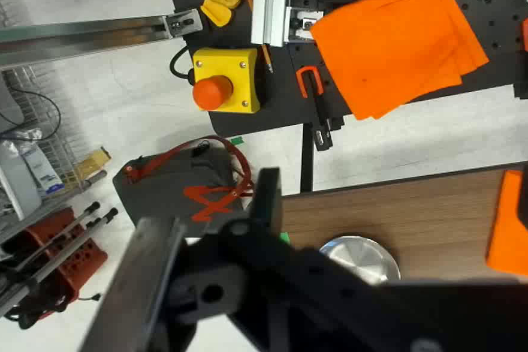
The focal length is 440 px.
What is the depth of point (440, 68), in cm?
52.5
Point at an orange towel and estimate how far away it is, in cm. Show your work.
Location: (399, 47)
Edges: (331, 74), (465, 18)
Span in the image = sqrt((465 - 331)**2 + (74 - 18)**2) = 145 px
Physical span ~ 17.0 cm
Distance from the camera = focal length * physical span / span in the image = 440 * 17.0 / 145 = 51.6 cm
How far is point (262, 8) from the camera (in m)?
0.518
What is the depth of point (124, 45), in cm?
49.3
